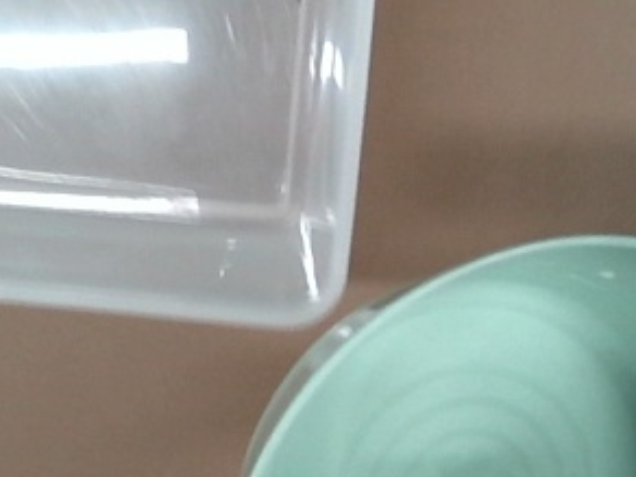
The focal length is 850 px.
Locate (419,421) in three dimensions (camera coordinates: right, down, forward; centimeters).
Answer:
(2.2, 4.0, 18.4)

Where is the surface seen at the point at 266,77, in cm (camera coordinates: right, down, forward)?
(-1.8, -5.7, 29.9)

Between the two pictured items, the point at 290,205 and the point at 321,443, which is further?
the point at 290,205

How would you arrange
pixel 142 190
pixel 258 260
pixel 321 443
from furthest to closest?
pixel 142 190, pixel 258 260, pixel 321 443

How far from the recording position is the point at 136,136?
301 millimetres

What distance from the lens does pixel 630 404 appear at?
0.186 metres

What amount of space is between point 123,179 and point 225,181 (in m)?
0.037

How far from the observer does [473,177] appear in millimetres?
307

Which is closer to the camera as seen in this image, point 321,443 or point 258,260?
point 321,443

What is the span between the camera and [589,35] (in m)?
0.300

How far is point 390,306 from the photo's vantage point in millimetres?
150

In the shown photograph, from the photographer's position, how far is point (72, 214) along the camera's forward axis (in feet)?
0.996

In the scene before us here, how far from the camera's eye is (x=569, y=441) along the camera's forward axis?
0.620ft

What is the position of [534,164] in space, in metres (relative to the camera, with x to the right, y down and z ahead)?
(0.077, -0.026, 0.306)

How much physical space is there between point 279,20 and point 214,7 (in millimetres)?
23

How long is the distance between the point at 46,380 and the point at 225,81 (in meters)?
0.130

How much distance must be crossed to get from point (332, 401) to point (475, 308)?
3.7cm

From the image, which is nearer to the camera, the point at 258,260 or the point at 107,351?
the point at 258,260

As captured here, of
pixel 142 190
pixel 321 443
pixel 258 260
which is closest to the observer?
pixel 321 443

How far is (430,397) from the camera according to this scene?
7.23 inches

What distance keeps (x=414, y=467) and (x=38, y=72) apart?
0.644 feet

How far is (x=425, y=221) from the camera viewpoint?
309 millimetres

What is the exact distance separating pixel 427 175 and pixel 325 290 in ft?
0.333
